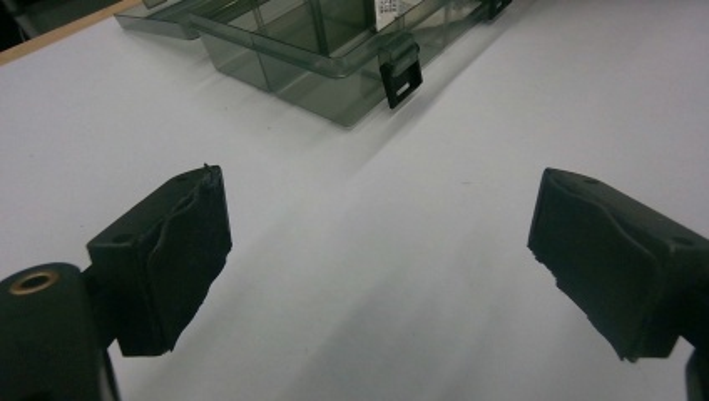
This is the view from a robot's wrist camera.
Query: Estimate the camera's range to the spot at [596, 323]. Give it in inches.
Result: 3
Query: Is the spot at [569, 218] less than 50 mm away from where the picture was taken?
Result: no
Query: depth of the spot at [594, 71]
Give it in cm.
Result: 21
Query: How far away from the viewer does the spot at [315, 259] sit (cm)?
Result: 15
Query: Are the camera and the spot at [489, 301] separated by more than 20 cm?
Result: no
